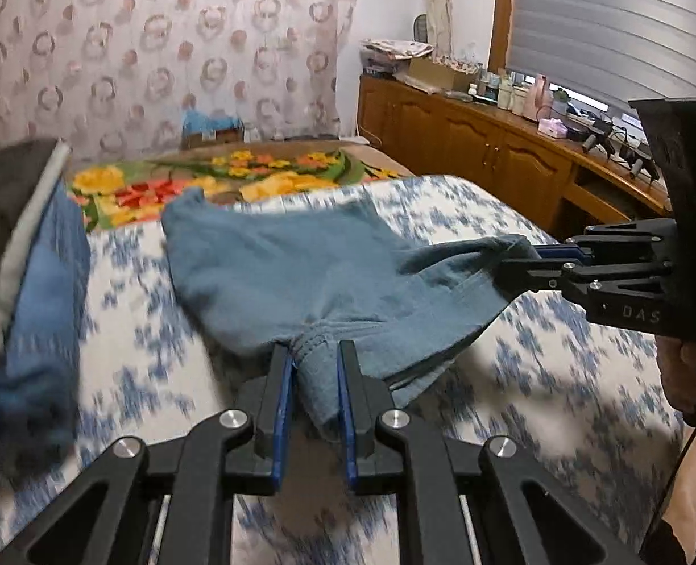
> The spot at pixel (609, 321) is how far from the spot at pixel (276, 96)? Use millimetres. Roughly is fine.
approximately 2081 mm
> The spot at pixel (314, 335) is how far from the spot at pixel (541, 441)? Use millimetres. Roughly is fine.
approximately 181 mm
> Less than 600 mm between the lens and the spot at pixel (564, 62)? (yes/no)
no
